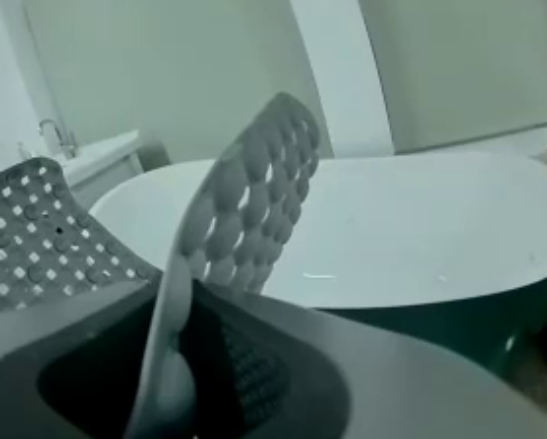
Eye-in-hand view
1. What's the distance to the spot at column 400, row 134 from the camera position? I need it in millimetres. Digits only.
1132
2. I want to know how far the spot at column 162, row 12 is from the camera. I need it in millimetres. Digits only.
1021
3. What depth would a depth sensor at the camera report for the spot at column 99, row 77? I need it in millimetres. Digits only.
1256
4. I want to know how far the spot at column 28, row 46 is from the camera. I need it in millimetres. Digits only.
1178
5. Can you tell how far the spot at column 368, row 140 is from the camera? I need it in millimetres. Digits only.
1030
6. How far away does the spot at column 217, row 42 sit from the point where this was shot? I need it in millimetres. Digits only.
1064
